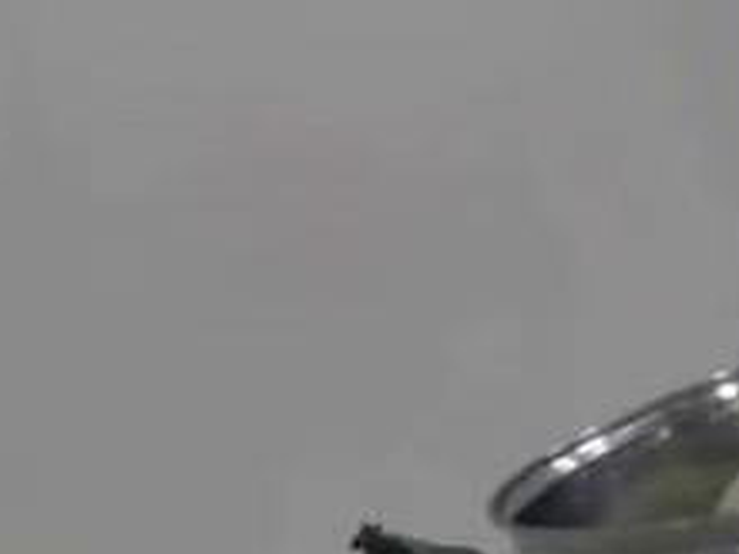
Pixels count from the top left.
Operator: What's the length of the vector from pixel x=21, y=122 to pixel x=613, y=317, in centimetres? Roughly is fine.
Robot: around 39 centimetres
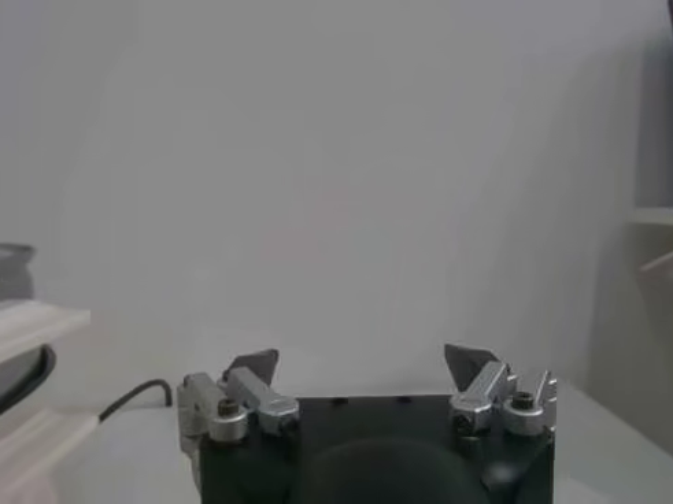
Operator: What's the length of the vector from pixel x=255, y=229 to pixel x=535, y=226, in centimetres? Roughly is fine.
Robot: around 36 centimetres
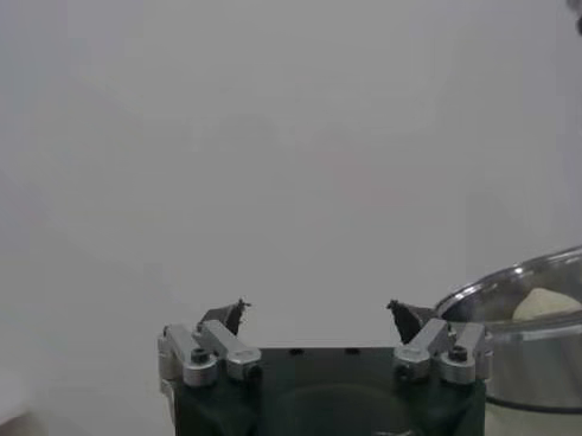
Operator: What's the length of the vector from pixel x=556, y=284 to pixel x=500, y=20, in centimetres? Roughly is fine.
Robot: around 50 centimetres
